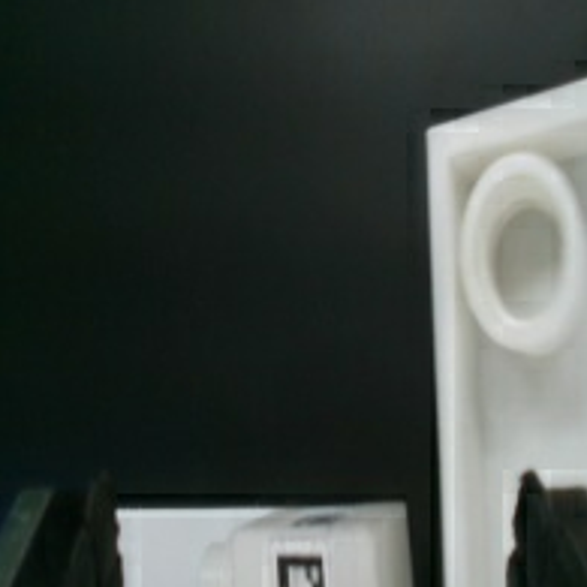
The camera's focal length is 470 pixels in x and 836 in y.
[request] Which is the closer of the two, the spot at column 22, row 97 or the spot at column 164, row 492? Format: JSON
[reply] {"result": "spot at column 164, row 492"}
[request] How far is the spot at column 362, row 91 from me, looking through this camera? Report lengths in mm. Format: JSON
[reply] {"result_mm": 209}
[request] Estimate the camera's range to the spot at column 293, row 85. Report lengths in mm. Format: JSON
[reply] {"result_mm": 231}
